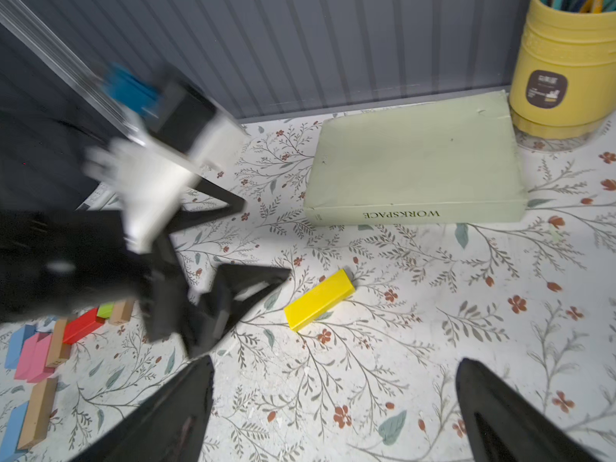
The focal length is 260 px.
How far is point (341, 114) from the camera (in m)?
0.516
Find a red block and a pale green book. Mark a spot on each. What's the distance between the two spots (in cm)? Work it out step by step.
Red block: at (81, 327), depth ≈ 41.1 cm
Pale green book: at (415, 159), depth ≈ 34.6 cm
Offset in the image plane ≈ 56.2 cm
Depth offset = 41.1 - 34.6 = 6.5 cm
Distance = √(offset in the image plane² + depth offset²) = √(56.2² + 6.5²) = 56.6 cm
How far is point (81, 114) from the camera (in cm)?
64.9
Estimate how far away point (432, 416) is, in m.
0.242
